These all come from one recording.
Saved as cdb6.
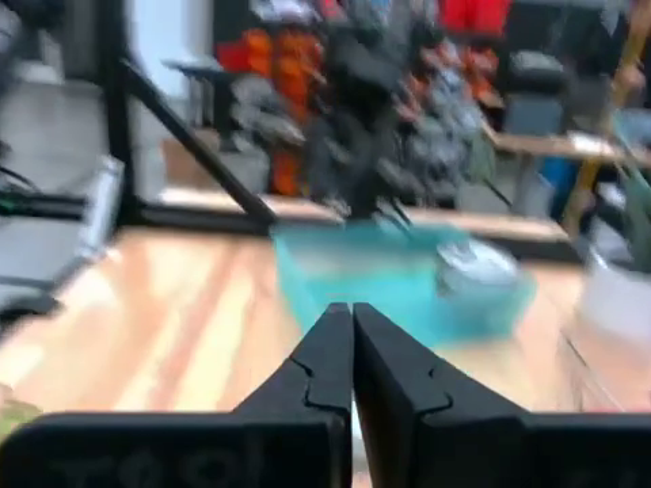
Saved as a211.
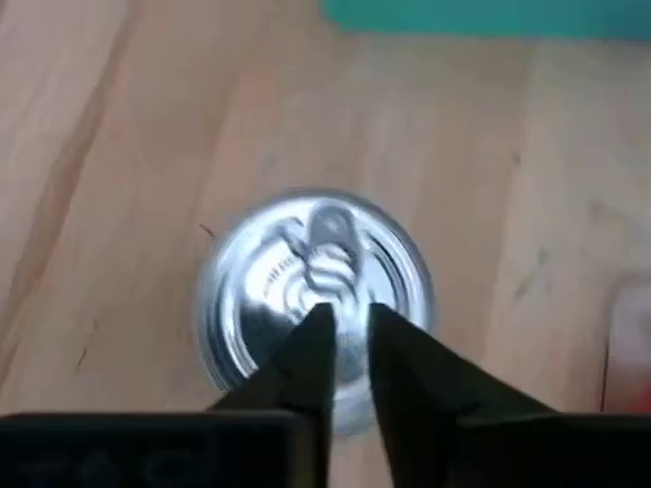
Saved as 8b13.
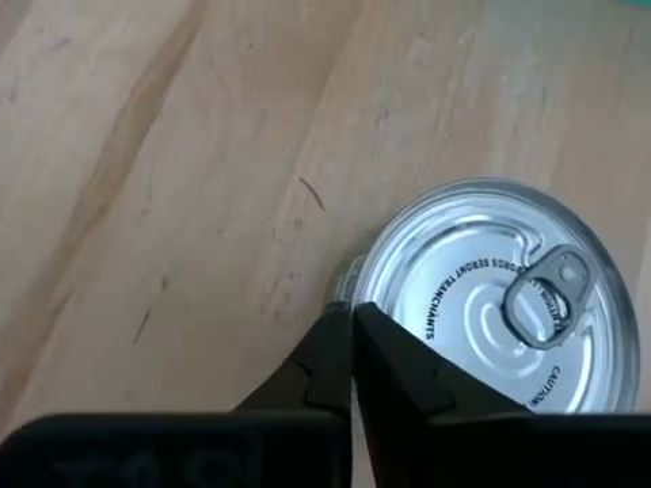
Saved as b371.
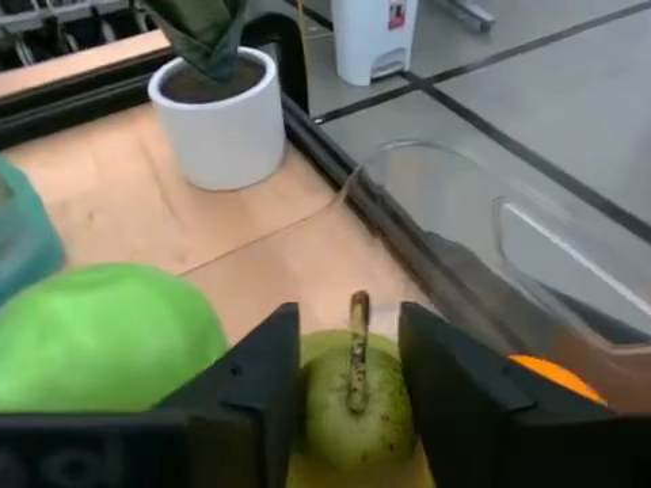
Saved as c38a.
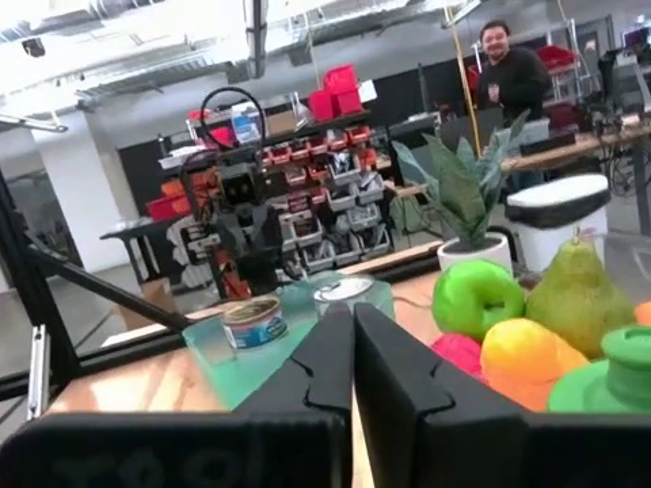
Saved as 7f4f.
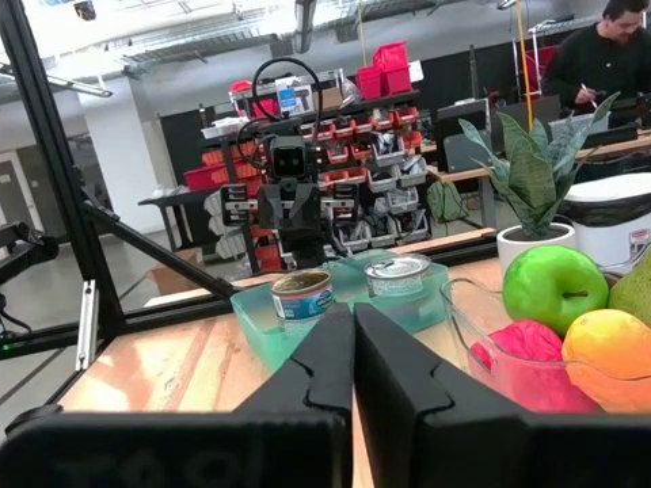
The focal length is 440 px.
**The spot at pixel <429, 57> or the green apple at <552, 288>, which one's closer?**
the green apple at <552, 288>

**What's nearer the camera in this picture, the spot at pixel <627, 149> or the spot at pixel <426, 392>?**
the spot at pixel <426, 392>

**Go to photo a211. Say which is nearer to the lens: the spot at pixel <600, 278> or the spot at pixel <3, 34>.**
the spot at pixel <3, 34>

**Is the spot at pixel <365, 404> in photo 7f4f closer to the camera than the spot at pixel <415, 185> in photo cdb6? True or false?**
true

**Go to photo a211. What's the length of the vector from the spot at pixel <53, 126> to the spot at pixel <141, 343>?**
0.1 m

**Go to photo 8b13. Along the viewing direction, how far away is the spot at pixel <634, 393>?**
0.1 m

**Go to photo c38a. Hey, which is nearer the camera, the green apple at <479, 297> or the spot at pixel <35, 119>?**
the green apple at <479, 297>

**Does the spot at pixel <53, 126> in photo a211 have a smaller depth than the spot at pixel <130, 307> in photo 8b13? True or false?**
false

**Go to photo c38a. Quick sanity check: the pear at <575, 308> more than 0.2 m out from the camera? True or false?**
true

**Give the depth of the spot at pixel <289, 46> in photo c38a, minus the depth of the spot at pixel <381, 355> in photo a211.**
4.7 m

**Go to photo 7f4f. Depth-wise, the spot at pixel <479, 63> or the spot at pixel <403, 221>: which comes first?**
the spot at pixel <403, 221>

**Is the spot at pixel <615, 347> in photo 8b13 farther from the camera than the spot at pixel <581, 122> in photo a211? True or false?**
false

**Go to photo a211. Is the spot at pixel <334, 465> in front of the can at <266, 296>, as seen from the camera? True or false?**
false

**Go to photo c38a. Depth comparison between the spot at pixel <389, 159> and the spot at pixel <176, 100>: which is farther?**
the spot at pixel <176, 100>

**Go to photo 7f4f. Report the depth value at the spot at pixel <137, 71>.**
4.7 m

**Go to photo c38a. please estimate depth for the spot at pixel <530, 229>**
2.1 m

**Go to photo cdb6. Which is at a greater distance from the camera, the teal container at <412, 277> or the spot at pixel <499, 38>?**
the spot at pixel <499, 38>

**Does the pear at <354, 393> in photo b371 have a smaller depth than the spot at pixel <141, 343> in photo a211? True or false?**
true

